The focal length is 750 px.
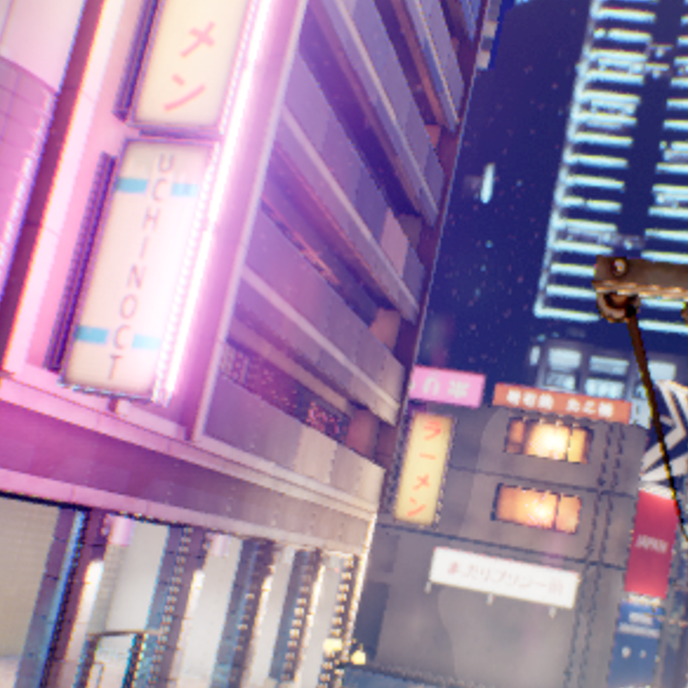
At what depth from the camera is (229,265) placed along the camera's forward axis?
13.9 meters

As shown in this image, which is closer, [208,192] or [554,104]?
[208,192]

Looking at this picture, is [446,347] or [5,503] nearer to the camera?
[5,503]

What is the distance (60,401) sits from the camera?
1069 cm

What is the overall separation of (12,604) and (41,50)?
15.0 meters

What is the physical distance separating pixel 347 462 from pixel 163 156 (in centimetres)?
1057

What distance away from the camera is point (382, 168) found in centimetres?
2272

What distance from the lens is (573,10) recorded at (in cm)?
7040

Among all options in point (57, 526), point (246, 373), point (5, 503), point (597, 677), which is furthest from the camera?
point (597, 677)

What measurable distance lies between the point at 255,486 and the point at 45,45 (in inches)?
333

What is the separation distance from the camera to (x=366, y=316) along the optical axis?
23.9 meters

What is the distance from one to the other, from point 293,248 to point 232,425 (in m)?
3.88

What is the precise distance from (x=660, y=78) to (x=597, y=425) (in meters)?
46.4

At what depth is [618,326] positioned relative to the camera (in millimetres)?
59527

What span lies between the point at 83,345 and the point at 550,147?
206 ft

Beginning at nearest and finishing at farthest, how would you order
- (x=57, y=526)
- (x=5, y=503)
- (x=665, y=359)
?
1. (x=5, y=503)
2. (x=57, y=526)
3. (x=665, y=359)

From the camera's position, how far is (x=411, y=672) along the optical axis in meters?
28.6

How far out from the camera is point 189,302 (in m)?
10.2

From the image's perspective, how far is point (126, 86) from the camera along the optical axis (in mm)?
11591

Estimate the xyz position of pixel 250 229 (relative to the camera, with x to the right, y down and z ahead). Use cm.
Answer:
(-148, -186, 1422)

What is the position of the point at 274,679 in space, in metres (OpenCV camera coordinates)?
(-1.76, 8.57, 18.62)

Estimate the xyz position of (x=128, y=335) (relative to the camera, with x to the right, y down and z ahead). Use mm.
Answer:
(-2584, 0, 10190)

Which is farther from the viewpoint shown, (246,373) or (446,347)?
(446,347)
